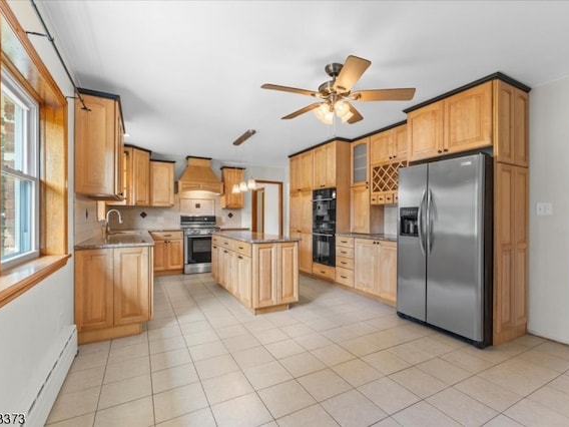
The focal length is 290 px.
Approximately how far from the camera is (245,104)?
3.38 m

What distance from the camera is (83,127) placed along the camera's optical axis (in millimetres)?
2781

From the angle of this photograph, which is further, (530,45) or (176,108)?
(176,108)

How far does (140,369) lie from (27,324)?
37.5 inches

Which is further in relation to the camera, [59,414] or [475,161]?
[475,161]

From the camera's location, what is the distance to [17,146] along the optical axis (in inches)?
81.0

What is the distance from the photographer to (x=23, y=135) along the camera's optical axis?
211cm

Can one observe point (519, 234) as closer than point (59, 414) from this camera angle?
No

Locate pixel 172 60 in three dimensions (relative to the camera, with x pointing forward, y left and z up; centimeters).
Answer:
(245, 93, 128)

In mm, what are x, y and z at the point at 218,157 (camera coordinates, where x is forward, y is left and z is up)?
(6569, 1469, 1256)

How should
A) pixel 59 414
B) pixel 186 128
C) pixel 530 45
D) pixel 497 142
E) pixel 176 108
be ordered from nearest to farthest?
pixel 59 414, pixel 530 45, pixel 497 142, pixel 176 108, pixel 186 128

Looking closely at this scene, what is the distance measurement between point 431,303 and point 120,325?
122 inches

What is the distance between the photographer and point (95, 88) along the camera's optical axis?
9.82ft

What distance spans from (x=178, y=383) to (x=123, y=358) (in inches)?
27.4

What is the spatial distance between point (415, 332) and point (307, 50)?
2.83 m

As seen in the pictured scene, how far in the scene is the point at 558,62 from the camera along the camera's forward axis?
7.86ft

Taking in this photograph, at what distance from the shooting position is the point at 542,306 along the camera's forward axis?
278 cm

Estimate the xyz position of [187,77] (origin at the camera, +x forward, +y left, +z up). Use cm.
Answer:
(274, 90, 128)

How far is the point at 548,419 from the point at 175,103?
4.14 m

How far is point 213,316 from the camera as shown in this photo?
3.44 meters

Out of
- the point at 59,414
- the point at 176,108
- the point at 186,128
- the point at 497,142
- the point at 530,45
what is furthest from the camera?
the point at 186,128

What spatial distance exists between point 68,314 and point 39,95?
5.65ft

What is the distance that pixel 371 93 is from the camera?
7.38 feet
